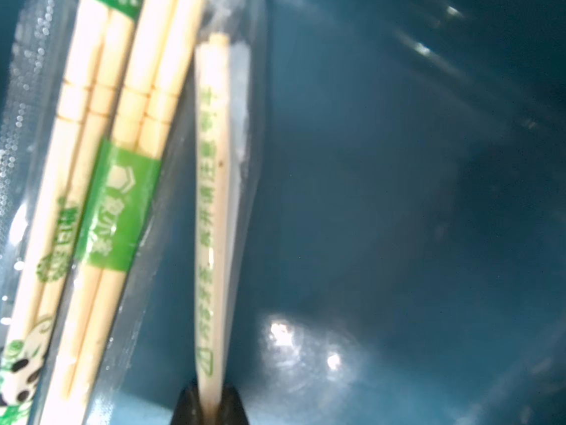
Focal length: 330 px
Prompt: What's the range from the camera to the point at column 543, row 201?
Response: Approximately 3.3 inches.

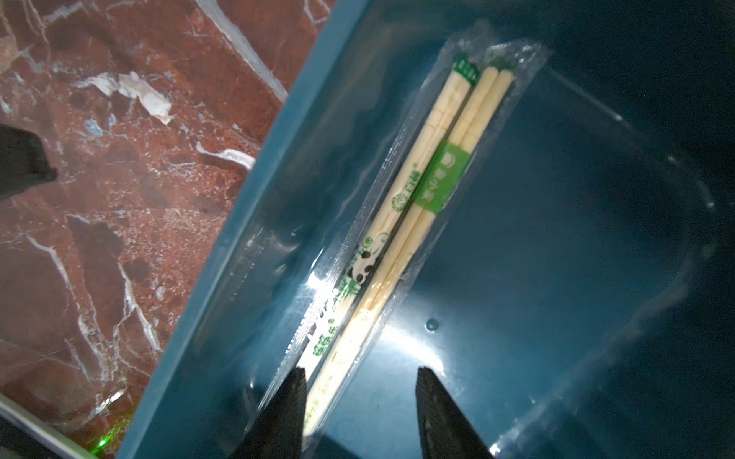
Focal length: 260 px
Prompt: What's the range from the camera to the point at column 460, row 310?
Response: Approximately 4.8 inches.

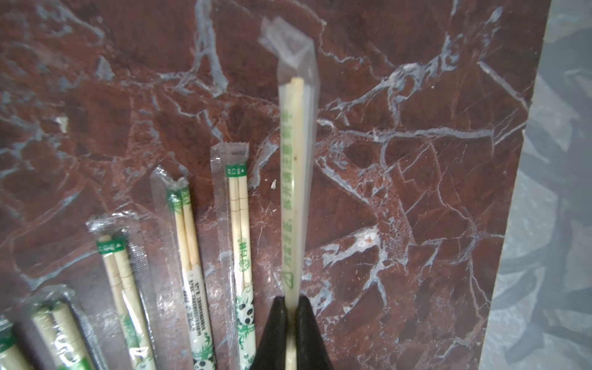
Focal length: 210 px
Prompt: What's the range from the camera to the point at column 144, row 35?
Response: Approximately 3.8 inches.

